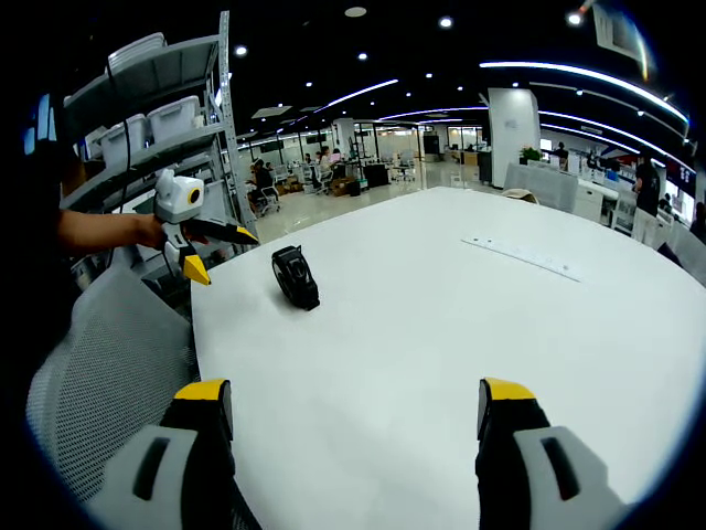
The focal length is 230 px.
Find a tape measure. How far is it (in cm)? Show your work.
Position in the image: (293, 276)
Endpoints: (282, 248), (308, 309)
Apparent span = √((308 - 282)² + (309 - 248)²) = 66 px
Physical span ≈ 10.5 cm
Distance = focal length · physical span / apparent span = 230 · 10.5 / 66 = 36.6 cm
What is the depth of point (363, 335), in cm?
29.9
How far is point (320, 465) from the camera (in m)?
0.153
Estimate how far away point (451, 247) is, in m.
0.485
